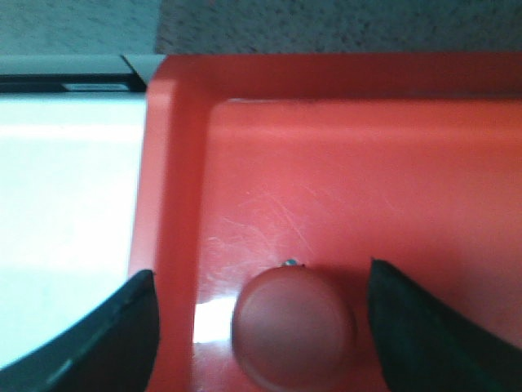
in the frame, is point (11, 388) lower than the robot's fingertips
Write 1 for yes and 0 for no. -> 1
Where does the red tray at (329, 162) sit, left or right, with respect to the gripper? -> right
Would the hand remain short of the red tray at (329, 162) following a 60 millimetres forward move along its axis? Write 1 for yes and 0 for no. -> 1
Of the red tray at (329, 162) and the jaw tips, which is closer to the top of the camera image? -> the red tray at (329, 162)
